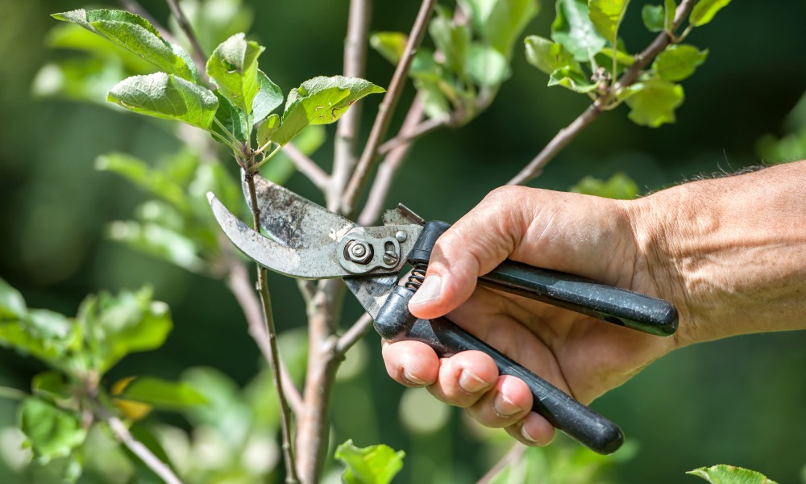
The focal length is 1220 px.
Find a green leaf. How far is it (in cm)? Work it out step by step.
Position in the image: (135, 38)
Endpoints: (54, 14), (197, 73)
Apparent size = √((197 − 54)² + (73 − 14)²) = 155 px
Physical size ≈ 5.7 cm
Depth = focal length × physical size / apparent size = 1220 × 5.7 / 155 = 44.9 cm
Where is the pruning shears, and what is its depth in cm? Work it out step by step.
Position in the image: (388, 298)
Endpoints: (207, 194), (671, 333)
Apparent size = √((671 − 207)² + (333 − 194)²) = 484 px
Physical size ≈ 21.3 cm
Depth = focal length × physical size / apparent size = 1220 × 21.3 / 484 = 53.7 cm
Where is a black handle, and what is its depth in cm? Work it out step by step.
Position in the image: (539, 387)
Endpoints: (384, 305), (621, 443)
Apparent size = √((621 − 384)² + (443 − 305)²) = 274 px
Physical size ≈ 11.7 cm
Depth = focal length × physical size / apparent size = 1220 × 11.7 / 274 = 52.1 cm
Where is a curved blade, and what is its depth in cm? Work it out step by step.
Position in the image: (276, 251)
Endpoints: (207, 198), (347, 275)
Apparent size = √((347 − 207)² + (275 − 198)²) = 160 px
Physical size ≈ 6.8 cm
Depth = focal length × physical size / apparent size = 1220 × 6.8 / 160 = 51.9 cm
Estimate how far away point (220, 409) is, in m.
0.78
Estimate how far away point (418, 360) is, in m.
0.53
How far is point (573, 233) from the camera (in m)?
0.56
